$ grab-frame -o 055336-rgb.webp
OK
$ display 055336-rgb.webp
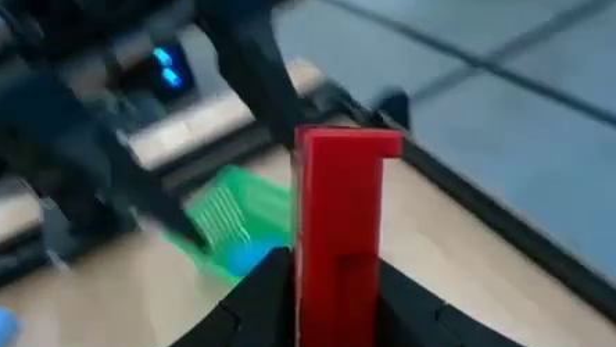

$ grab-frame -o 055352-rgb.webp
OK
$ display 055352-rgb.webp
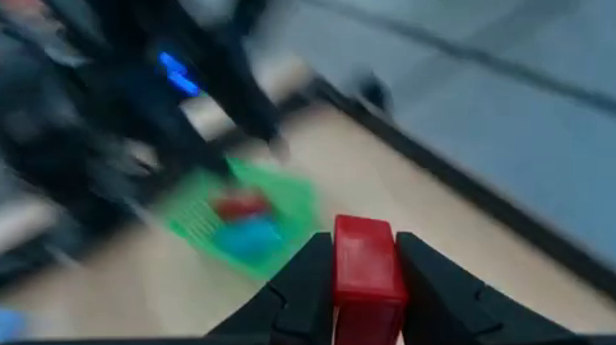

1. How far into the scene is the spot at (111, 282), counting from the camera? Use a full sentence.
The image puts the spot at (111, 282) at a depth of 1.7 feet.
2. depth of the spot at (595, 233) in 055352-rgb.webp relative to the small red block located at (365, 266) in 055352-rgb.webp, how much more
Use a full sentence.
Relative to the small red block located at (365, 266) in 055352-rgb.webp, the spot at (595, 233) in 055352-rgb.webp is further back by 3.8 feet.
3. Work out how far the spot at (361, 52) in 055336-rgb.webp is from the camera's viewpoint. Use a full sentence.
In camera coordinates, the spot at (361, 52) in 055336-rgb.webp has a depth of 8.3 feet.
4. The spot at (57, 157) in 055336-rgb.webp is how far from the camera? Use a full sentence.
The image puts the spot at (57, 157) in 055336-rgb.webp at a depth of 0.5 feet.
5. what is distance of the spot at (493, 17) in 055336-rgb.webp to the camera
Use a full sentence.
The distance from the camera to the spot at (493, 17) in 055336-rgb.webp comes out to 8.3 feet.
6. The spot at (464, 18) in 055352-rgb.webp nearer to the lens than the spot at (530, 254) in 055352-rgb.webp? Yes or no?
no
